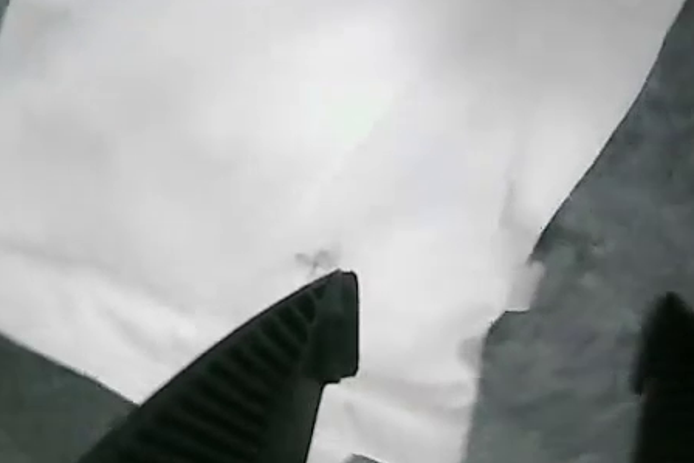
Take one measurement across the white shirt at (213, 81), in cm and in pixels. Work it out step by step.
Actual size ≈ 16.1 cm
Edges: (10, 4), (556, 211)
Size in pixels = √((556 − 10)² + (211 − 4)²) = 584 px
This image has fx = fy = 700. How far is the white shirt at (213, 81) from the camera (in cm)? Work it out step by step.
Depth = focal length × actual size / size in pixels = 700 × 16.1 / 584 = 19.3 cm
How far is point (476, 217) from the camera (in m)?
0.201
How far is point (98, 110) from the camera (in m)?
0.198
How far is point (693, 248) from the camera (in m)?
0.200
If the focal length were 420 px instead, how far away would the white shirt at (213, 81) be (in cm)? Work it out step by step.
Depth = focal length × actual size / size in pixels = 420 × 16.1 / 584 = 11.6 cm
